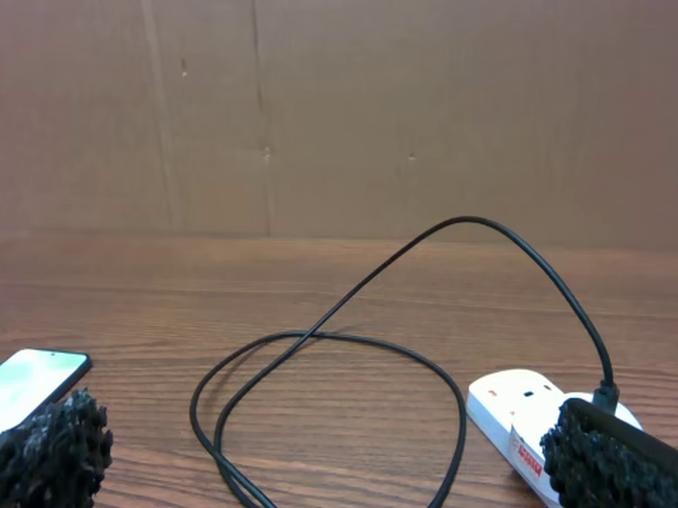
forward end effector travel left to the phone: 0.23 m.
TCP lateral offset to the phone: Left 0.25 m.
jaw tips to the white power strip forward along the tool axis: 0.17 m.
